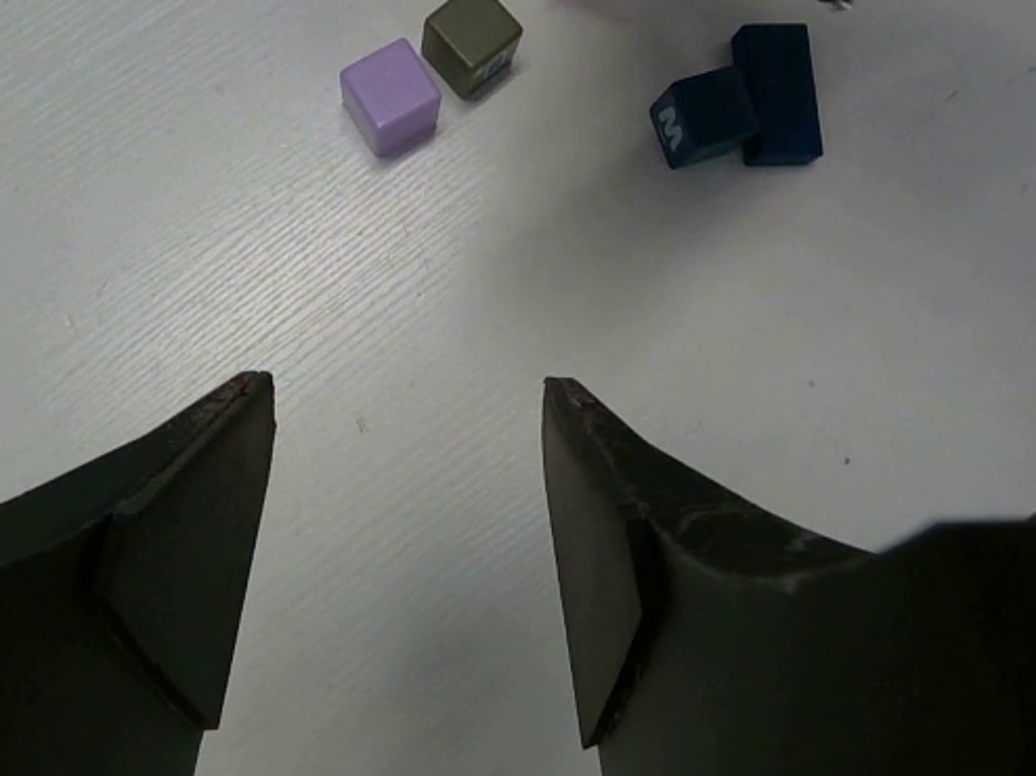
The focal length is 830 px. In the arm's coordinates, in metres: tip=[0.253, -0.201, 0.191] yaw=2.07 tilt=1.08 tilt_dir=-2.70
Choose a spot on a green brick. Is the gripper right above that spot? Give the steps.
Green brick: at (470, 40)
Where the gripper would land: (373, 430)
Error right in the picture ≈ 0.034 m
Error up in the picture ≈ 0.151 m
Picture right, in the arm's axes = (cos(yaw), sin(yaw)) = (cos(2.07), sin(2.07)) = (-0.479, 0.878)
Picture up, in the arm's axes = (-sin(yaw), cos(yaw)) = (-0.878, -0.479)
Move = error right × picture right + error up × picture up = 0.034 × (-0.479, 0.878) + 0.151 × (-0.878, -0.479) = (-0.149, -0.042) m
Goal = tip + move = (0.253, -0.201) + (-0.149, -0.042) = (0.104, -0.243) m
Length of the move = √((-0.149)² + (-0.042)²) = 0.155 m
Lined up (within 0.02 m)? 0.155 ≥ 0.02, so no
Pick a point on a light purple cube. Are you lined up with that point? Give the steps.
Light purple cube: at (391, 95)
Where the gripper would land: (373, 430)
Error right in the picture ≈ 0.004 m
Error up in the picture ≈ 0.126 m
Picture right, in the arm's axes = (cos(yaw), sin(yaw)) = (cos(2.07), sin(2.07)) = (-0.479, 0.878)
Picture up, in the arm's axes = (-sin(yaw), cos(yaw)) = (-0.878, -0.479)
Move = error right × picture right + error up × picture up = 0.004 × (-0.479, 0.878) + 0.126 × (-0.878, -0.479) = (-0.113, -0.057) m
Goal = tip + move = (0.253, -0.201) + (-0.113, -0.057) = (0.140, -0.258) m
Length of the move = √((-0.113)² + (-0.057)²) = 0.127 m
Lined up (within 0.02 m)? 0.127 ≥ 0.02, so no
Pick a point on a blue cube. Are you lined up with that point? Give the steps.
Blue cube: at (703, 116)
Where the gripper would land: (373, 430)
Error right in the picture ≈ 0.127 m
Error up in the picture ≈ 0.123 m
Picture right, in the arm's axes = (cos(yaw), sin(yaw)) = (cos(2.07), sin(2.07)) = (-0.479, 0.878)
Picture up, in the arm's axes = (-sin(yaw), cos(yaw)) = (-0.878, -0.479)
Move = error right × picture right + error up × picture up = 0.127 × (-0.479, 0.878) + 0.123 × (-0.878, -0.479) = (-0.169, 0.053) m
Goal = tip + move = (0.253, -0.201) + (-0.169, 0.053) = (0.084, -0.148) m
Length of the move = √((-0.169)² + 0.053²) = 0.177 m
Lined up (within 0.02 m)? 0.177 ≥ 0.02, so no
